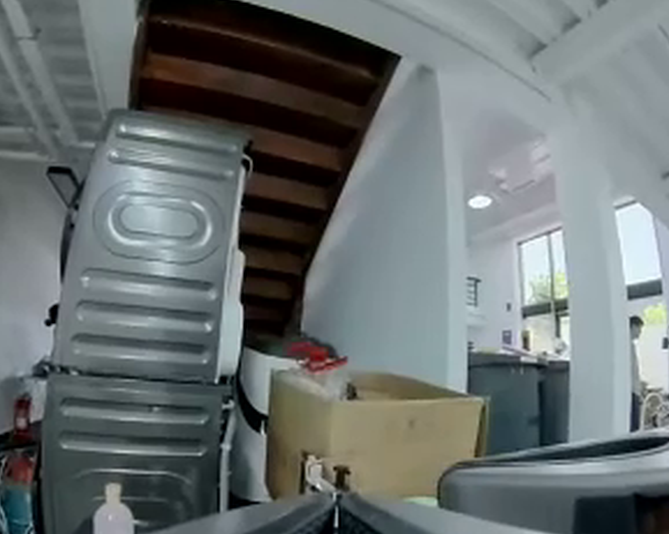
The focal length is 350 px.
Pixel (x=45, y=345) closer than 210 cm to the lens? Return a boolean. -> False
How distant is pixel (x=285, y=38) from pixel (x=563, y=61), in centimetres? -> 139.4
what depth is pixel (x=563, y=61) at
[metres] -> 1.530
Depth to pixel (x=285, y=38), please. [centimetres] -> 159.7
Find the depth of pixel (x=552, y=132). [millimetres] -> 1871
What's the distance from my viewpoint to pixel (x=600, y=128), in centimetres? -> 192.7
